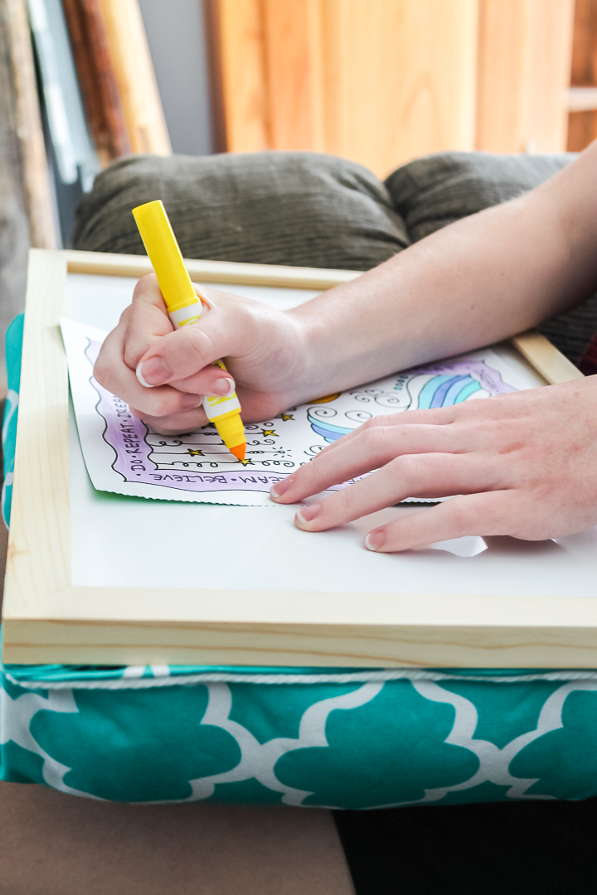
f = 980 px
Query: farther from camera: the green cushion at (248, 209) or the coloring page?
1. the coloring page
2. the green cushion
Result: 2. the green cushion
